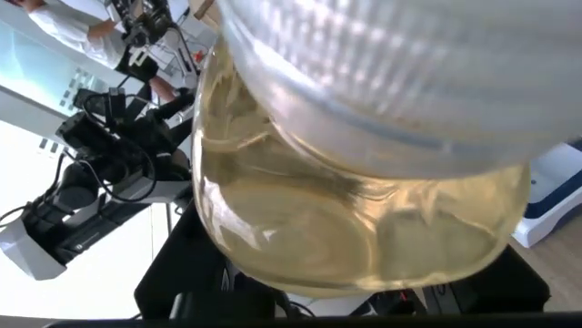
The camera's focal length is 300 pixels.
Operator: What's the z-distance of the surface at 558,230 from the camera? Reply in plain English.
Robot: About 31.9 centimetres from the camera.
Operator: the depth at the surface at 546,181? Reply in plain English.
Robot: Somewhere near 29.4 centimetres.
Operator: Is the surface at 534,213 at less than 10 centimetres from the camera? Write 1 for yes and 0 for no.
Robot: 0
